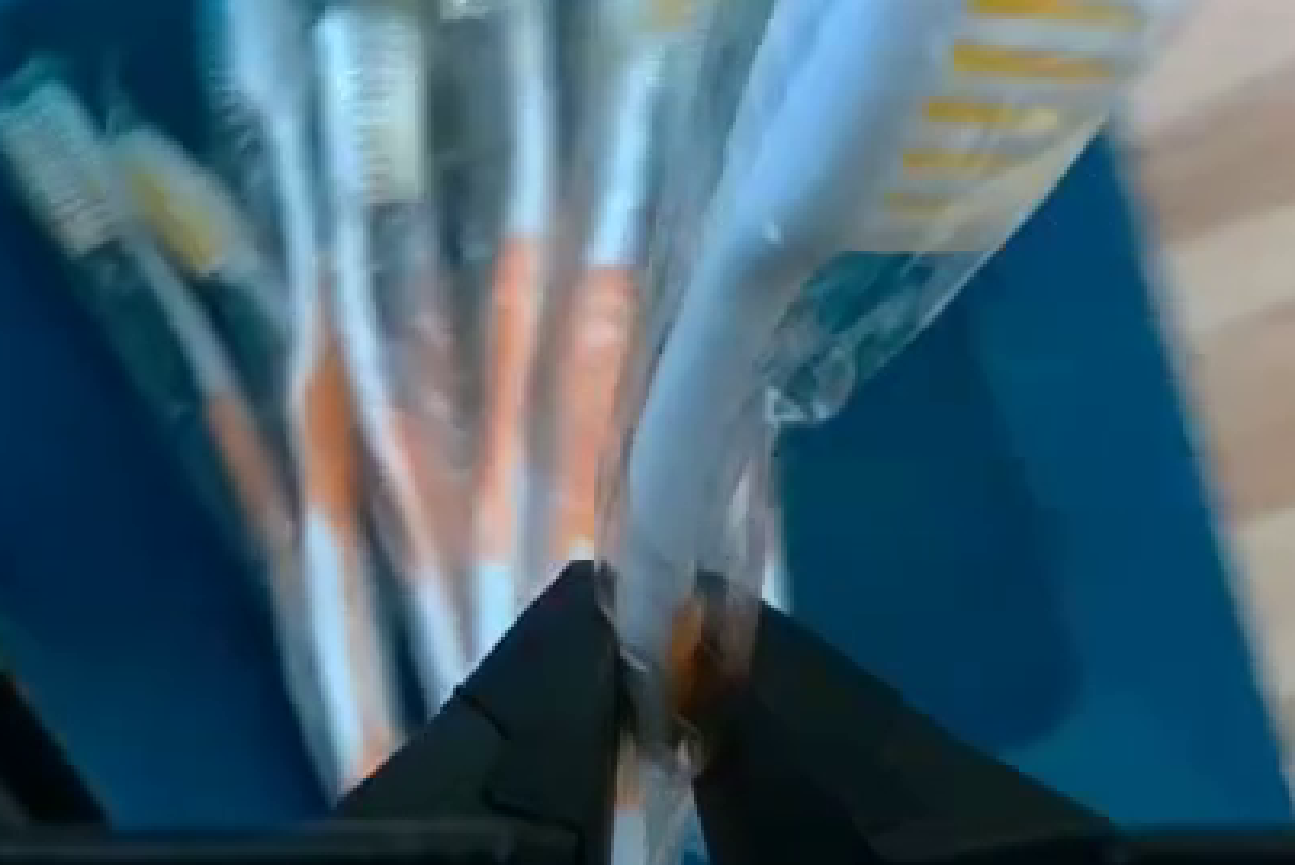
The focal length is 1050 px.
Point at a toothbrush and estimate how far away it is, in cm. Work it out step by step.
Position in the image: (396, 332)
Edges: (339, 312), (448, 301)
Size in pixels = √((448 - 339)² + (312 - 301)²) = 110 px
Real size ≈ 1.9 cm
Depth = focal length · real size / size in pixels = 1050 · 1.9 / 110 = 18.1 cm
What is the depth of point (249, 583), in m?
0.216
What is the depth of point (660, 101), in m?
0.168
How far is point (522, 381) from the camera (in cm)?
18.1
